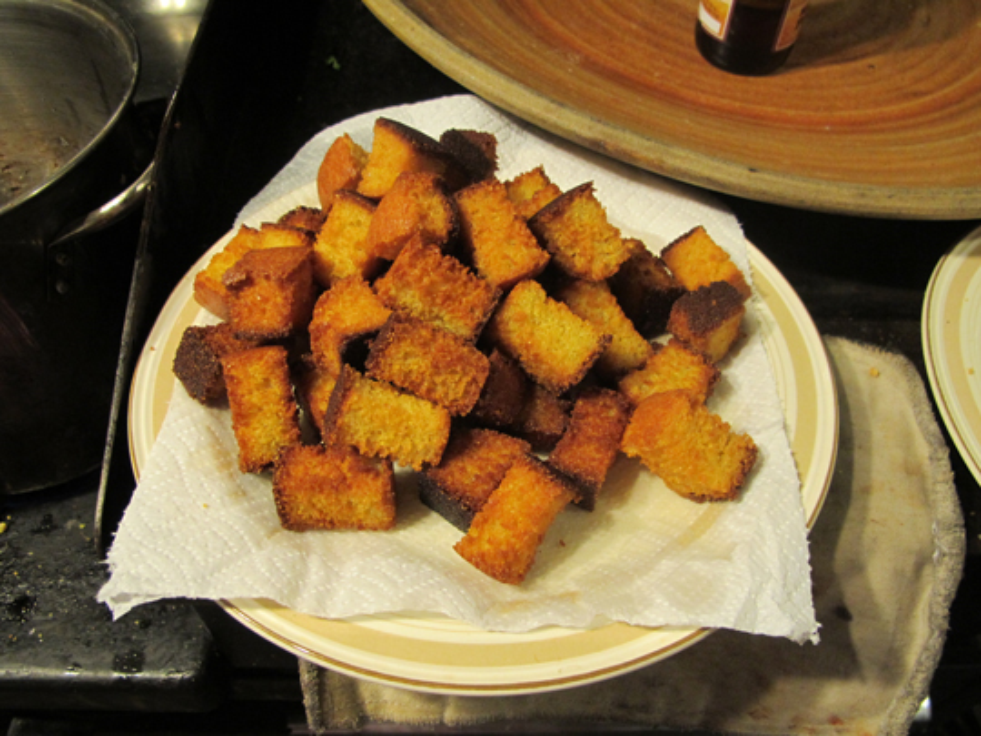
For the crumpled paper towel at column 420, row 560, the width is 9.4 inches.
For the pile of cornbread crouton at column 464, row 348, the width is 8.2 inches.
For the fried cornbread crouton at column 689, row 447, the width is 1.2 inches.
The span of the fried cornbread crouton at column 689, row 447 along its longest direction is 1.9 inches.
Measured from the camera, the dish towel at column 774, row 676 is 15.6 inches away.
